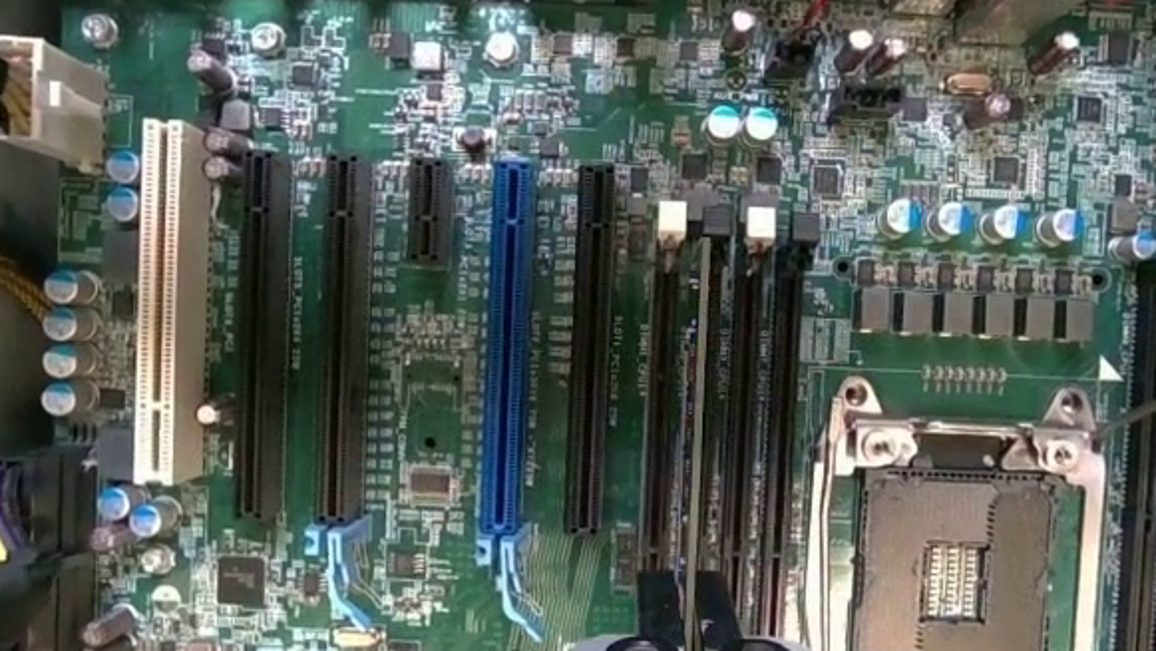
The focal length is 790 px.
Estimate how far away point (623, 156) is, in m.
0.197
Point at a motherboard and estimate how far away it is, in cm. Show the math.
Position in the image: (496, 309)
Edges: (54, 397), (1128, 369)
Apparent size = √((1128 - 54)² + (397 - 369)²) = 1074 px
Real size ≈ 26.9 cm
Depth = focal length × real size / apparent size = 790 × 26.9 / 1074 = 19.8 cm
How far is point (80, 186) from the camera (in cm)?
19.4
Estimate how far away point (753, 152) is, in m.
0.197
